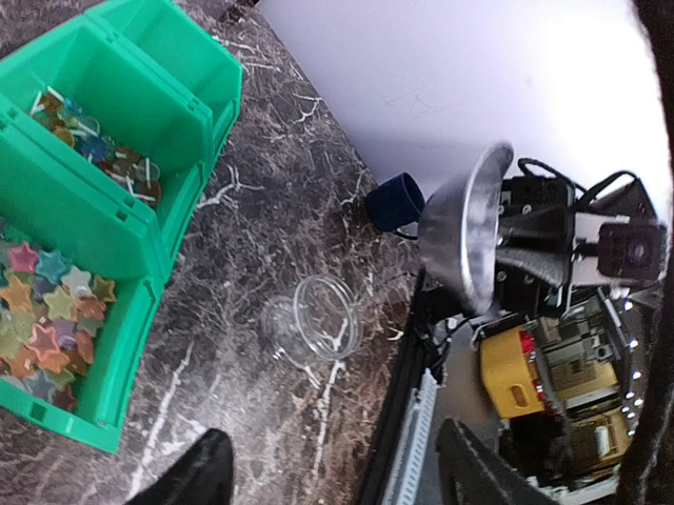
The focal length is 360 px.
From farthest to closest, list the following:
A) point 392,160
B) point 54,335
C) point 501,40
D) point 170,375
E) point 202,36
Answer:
point 392,160 > point 501,40 > point 202,36 > point 170,375 > point 54,335

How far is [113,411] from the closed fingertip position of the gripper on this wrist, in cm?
15.1

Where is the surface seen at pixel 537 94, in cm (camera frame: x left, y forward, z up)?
(-43.0, 60.8, 32.9)

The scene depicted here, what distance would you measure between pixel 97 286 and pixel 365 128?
68.2cm

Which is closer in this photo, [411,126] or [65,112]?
[65,112]

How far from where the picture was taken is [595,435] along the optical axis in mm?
2635

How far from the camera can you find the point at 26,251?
0.173m

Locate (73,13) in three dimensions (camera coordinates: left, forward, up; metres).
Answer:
(0.277, 0.262, 0.261)

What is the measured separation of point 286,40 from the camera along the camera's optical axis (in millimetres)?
732

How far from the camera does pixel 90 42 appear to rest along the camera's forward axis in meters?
0.198

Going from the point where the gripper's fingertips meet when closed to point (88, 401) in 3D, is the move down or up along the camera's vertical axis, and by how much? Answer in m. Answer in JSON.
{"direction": "down", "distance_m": 0.031}

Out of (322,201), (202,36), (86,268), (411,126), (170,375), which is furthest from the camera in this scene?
(411,126)

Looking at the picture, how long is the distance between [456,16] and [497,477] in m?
0.785

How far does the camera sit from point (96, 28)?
194 mm

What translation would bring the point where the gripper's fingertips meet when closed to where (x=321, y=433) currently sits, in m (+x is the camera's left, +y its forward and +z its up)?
(0.009, 0.249, -0.131)

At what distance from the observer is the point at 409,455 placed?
0.442 m

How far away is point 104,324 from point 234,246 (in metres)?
0.166

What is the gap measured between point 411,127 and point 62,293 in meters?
0.719

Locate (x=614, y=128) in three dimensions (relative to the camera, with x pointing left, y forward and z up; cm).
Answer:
(-60.8, 56.9, 26.7)

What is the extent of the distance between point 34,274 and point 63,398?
0.259ft

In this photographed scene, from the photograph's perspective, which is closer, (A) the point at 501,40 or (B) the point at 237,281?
(B) the point at 237,281

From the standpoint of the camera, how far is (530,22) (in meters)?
0.544

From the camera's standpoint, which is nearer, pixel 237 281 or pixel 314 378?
pixel 237 281

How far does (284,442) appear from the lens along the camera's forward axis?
300 mm

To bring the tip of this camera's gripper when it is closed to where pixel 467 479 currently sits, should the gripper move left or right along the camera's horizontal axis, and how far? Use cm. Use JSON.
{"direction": "right", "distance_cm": 3.0}

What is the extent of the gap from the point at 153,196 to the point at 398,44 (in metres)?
0.626

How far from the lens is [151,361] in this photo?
0.236 m
